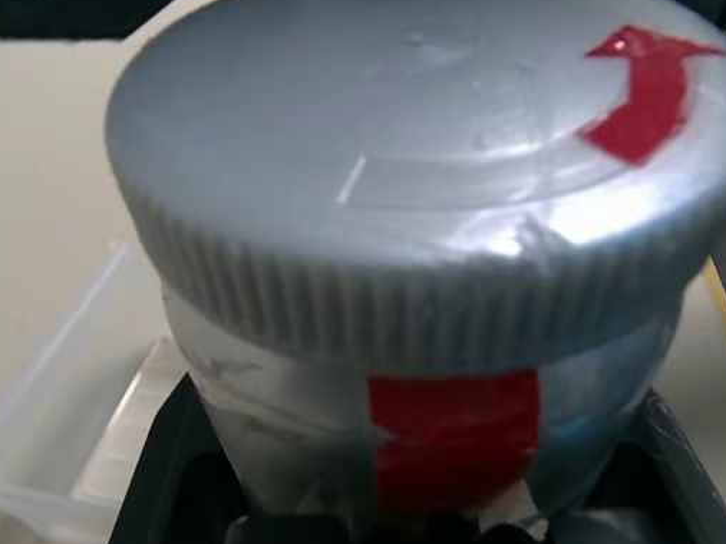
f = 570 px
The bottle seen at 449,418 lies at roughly 5.5 centimeters from the camera.
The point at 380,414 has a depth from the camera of 5.5 centimeters.
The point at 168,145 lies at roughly 5.3 centimeters from the camera.
